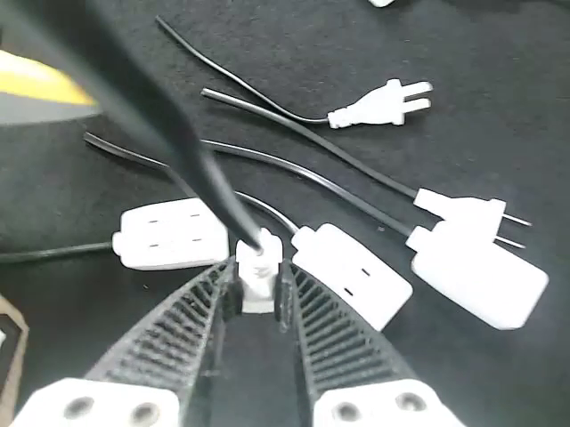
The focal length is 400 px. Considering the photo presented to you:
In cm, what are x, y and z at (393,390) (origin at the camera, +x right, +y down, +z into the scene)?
(2.1, 3.4, 7.6)

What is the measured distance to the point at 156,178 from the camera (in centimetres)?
21.6

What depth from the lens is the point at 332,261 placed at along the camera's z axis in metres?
0.183

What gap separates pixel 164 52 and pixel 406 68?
138mm

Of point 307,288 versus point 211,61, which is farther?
point 211,61

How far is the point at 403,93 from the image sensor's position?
21.2 centimetres

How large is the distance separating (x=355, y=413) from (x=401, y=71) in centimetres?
19.8

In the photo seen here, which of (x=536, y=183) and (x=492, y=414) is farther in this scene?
(x=536, y=183)

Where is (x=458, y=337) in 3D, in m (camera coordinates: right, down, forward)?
(0.085, 0.062, 0.193)

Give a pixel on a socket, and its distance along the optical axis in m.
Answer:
(354, 271), 0.180 m

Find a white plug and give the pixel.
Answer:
(256,253)

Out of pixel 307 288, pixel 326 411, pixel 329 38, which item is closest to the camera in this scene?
pixel 326 411

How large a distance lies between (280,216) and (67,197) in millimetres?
114

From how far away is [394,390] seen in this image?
0.076 metres

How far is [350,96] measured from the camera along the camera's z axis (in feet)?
0.733

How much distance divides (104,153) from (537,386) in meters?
0.244

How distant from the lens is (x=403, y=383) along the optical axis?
7.7 cm

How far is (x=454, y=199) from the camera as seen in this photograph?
0.655 ft

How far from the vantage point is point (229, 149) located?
216 millimetres
